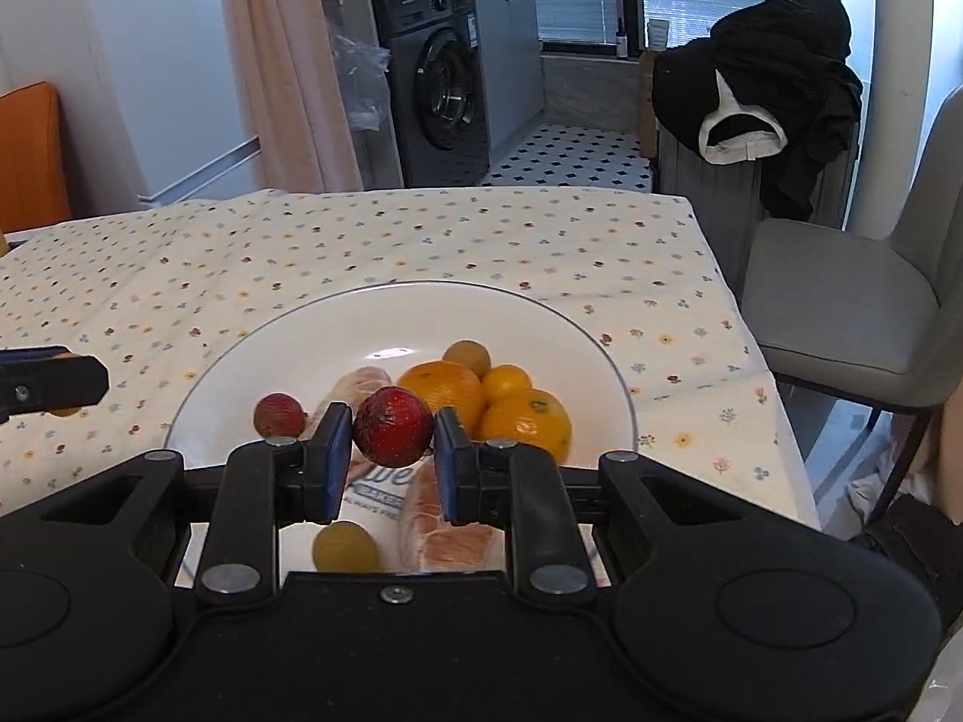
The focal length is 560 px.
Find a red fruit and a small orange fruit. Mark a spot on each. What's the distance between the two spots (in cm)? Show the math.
Red fruit: pixel (395, 423), depth: about 12.9 cm
Small orange fruit: pixel (532, 416), depth: about 22.0 cm
Gap across the image: about 5.9 cm
Depth gap = 22.0 - 12.9 = 9.1 cm
Total distance = sqrt(gap across the image^2 + depth gap^2) = sqrt(5.9^2 + 9.1^2) = 10.8 cm
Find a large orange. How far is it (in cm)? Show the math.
Pixel: (440, 383)
Edge pixels: (415, 366), (483, 412)
Apparent size = sqrt((483 - 415)^2 + (412 - 366)^2) = 82 px
Real size: about 3.7 cm
Depth = focal length * real size / apparent size = 560 * 3.7 / 82 = 25.3 cm
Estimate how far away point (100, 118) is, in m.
0.976
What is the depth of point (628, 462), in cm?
8.7
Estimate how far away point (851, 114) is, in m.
0.723
